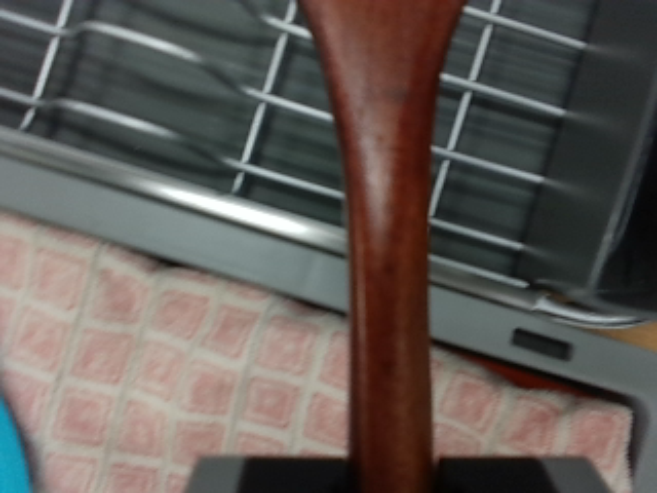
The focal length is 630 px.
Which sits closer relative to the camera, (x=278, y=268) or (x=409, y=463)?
(x=409, y=463)

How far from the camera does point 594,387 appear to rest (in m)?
0.21

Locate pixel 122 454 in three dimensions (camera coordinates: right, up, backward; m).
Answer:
(-0.077, -0.075, -0.226)

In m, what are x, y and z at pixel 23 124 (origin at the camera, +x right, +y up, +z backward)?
(-0.134, 0.051, -0.268)

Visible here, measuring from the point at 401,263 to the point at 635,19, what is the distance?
0.17 m

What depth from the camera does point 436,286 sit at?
0.20 metres

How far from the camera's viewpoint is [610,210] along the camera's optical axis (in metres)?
0.17

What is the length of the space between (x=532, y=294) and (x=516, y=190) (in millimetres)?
93

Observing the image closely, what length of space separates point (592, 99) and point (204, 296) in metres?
0.16

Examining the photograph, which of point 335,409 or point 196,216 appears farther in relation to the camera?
point 335,409

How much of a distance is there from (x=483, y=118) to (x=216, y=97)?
0.401 feet

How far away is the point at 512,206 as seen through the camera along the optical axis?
0.28 meters

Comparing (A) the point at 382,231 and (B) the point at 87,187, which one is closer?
(A) the point at 382,231

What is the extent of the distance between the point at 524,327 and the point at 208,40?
19.0cm

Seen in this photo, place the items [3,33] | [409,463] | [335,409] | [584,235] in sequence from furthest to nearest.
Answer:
[3,33] > [335,409] > [584,235] > [409,463]

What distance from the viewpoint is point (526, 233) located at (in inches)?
10.88

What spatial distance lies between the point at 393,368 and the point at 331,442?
0.15 metres

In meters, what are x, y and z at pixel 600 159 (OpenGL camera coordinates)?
(0.082, 0.027, -0.199)

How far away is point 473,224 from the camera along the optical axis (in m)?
0.29

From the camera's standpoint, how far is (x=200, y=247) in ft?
0.65

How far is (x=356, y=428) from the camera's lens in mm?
88

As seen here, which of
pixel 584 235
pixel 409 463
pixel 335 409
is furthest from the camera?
pixel 335 409

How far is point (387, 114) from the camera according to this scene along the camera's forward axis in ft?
0.28
